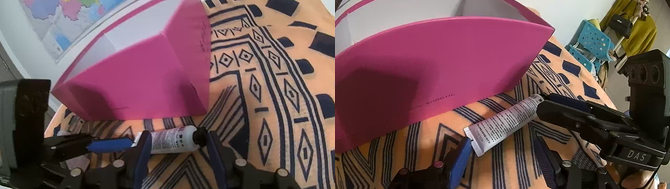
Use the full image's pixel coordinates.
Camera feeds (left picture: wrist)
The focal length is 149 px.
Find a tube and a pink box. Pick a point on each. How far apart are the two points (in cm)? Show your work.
Tube: pixel (171, 140), depth ≈ 13.0 cm
Pink box: pixel (145, 81), depth ≈ 14.1 cm
Offset across the image ≈ 6.0 cm
Depth offset = 14.1 - 13.0 = 1.1 cm
Straight-line distance = √(offset across the image² + depth offset²) = √(6.0² + 1.1²) = 6.1 cm
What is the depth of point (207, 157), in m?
0.131
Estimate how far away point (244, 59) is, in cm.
19.7
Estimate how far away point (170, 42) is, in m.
0.104
